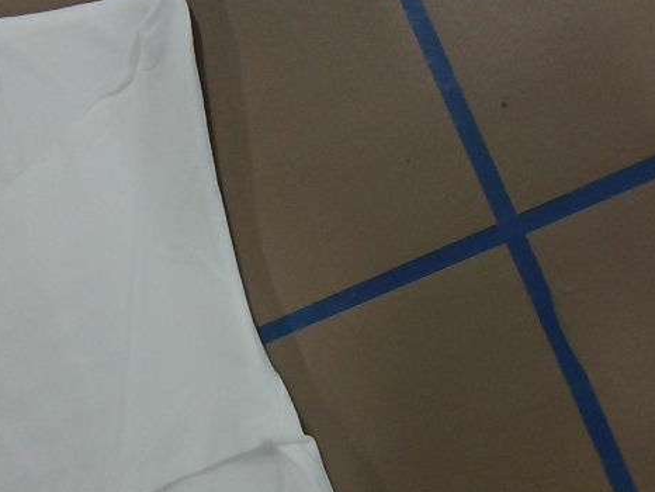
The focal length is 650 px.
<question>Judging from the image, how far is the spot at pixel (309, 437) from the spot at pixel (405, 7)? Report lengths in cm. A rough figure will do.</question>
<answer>23</answer>
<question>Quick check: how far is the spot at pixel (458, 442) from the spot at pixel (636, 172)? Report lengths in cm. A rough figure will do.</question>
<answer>15</answer>
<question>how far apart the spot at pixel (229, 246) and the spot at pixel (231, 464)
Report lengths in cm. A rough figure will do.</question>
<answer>11</answer>
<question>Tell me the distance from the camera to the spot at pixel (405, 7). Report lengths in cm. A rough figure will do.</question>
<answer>33</answer>
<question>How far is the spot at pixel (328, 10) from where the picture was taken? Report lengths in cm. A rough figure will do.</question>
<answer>34</answer>
